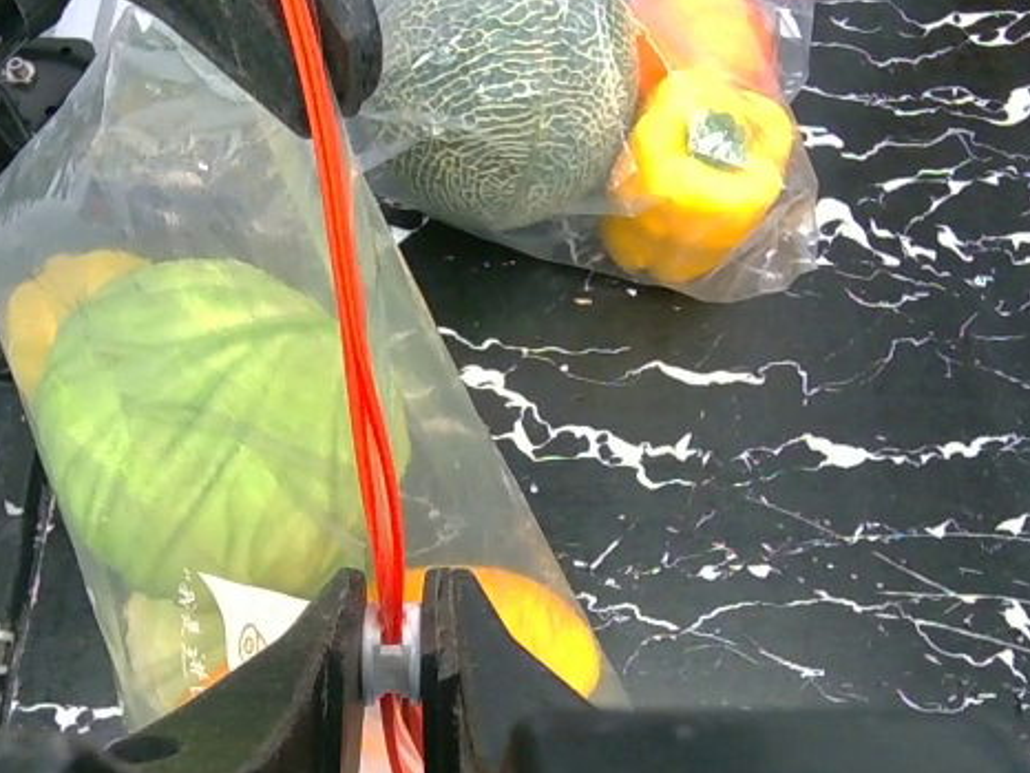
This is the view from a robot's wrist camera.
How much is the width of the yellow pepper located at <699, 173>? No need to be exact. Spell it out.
Six centimetres.

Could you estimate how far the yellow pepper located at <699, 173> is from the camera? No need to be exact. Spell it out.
Thirty-four centimetres.

